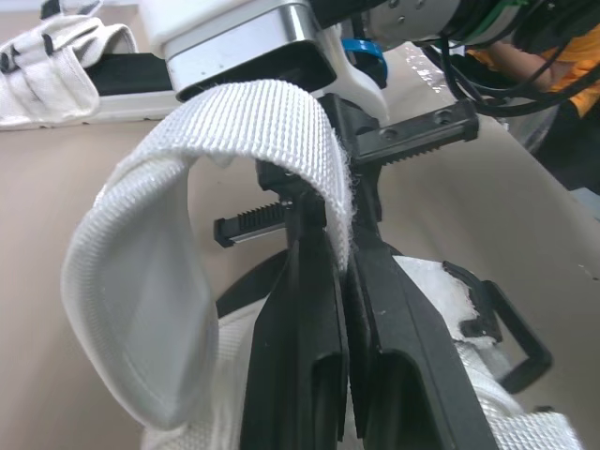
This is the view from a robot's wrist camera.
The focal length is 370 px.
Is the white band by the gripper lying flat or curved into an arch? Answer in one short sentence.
It is curved into an arch.
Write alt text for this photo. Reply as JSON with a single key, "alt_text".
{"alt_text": "Black robot gripper jaws holding a curved white woven strap above a beige surface, with another white strapped item at the upper left and someone in orange in the background."}
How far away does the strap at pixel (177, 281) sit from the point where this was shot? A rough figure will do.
0.08 m
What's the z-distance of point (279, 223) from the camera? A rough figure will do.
0.17 m
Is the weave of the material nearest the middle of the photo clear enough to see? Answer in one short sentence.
Yes, the woven texture is clear enough to see.
